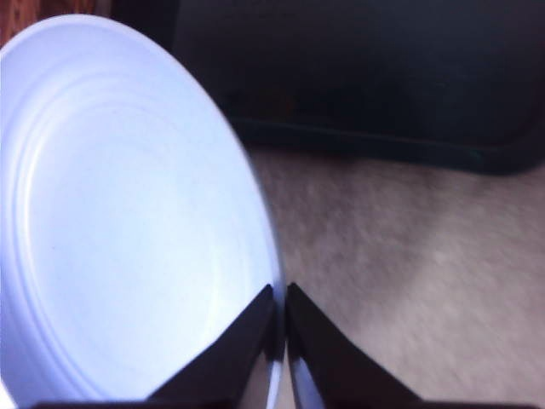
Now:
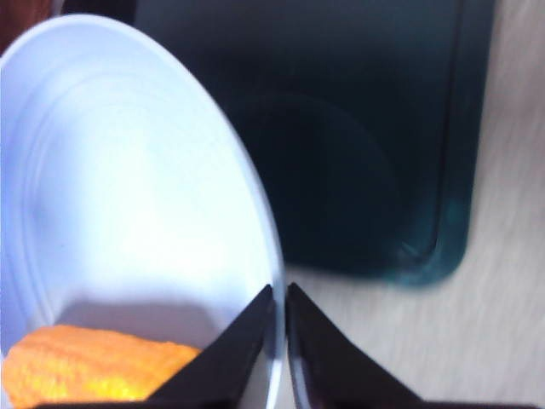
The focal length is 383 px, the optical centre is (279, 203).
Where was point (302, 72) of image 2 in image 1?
out of view
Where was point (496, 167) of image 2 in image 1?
out of view
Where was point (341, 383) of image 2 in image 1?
on the gripper
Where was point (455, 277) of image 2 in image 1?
out of view
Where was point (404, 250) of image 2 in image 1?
[496, 133]
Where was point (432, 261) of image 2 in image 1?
[529, 144]
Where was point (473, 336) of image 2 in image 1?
out of view
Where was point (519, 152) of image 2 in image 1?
out of view
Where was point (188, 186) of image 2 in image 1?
out of view
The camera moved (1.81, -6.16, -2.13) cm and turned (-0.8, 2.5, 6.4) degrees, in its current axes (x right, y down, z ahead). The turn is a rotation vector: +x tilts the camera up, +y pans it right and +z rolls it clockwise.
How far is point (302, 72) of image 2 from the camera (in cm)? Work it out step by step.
In image 1: out of view, so can't triangulate
Depth by eye ≈ 19.7 cm
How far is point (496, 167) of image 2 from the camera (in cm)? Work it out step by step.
In image 1: out of view, so can't triangulate
Depth by eye ≈ 16.5 cm
